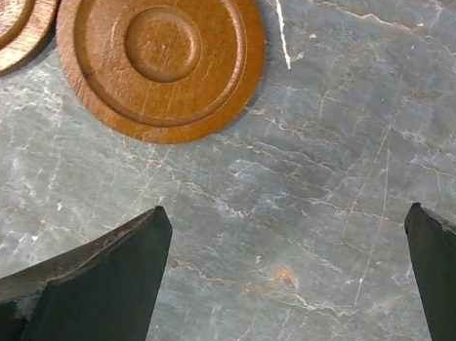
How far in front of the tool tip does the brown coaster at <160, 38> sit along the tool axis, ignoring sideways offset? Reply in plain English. The along-axis distance from the fingertips to the brown coaster at <160, 38> works out to 0.122 m.
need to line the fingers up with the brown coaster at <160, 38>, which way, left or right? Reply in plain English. To bring the tool in line with the brown coaster at <160, 38>, nudge it left.
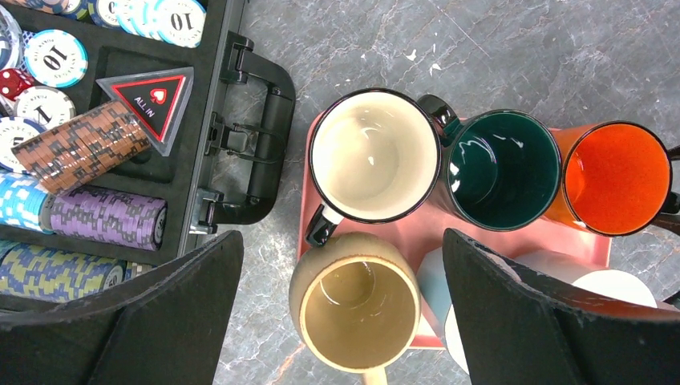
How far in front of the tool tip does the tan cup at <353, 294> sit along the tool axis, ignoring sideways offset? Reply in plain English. The along-axis distance from the fingertips to the tan cup at <353, 294> works out to 0.049 m.
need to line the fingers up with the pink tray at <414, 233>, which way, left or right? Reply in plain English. To bring the tool in line with the pink tray, nudge it right.
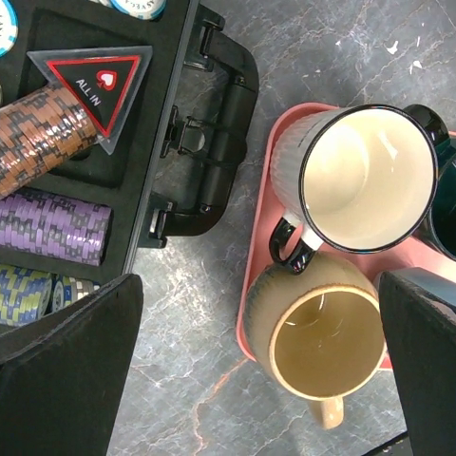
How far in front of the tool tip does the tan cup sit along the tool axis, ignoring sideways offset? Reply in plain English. The along-axis distance from the fingertips to the tan cup works out to 0.085 m.
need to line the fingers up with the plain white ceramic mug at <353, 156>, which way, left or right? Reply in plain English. To bring the tool in line with the plain white ceramic mug at <353, 156>, nudge it right.
